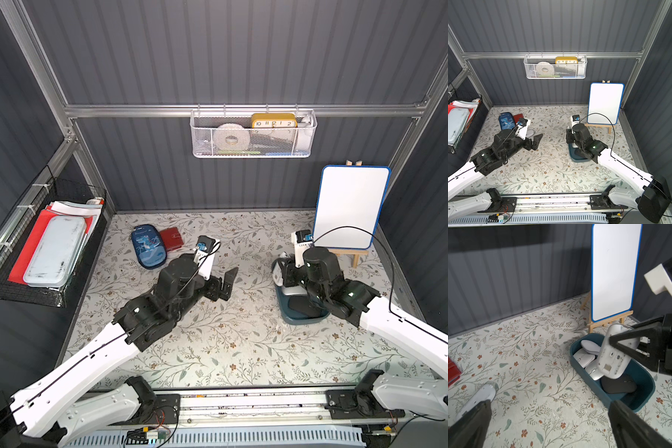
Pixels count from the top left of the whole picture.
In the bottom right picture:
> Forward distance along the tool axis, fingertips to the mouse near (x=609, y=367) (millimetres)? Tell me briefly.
132 mm more.
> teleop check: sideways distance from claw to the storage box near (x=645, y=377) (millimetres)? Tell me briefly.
295 mm right, approximately.
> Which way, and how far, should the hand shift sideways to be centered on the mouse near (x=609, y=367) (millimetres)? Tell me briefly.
It's 121 mm right.
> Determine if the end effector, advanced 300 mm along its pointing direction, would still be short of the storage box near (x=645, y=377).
No.
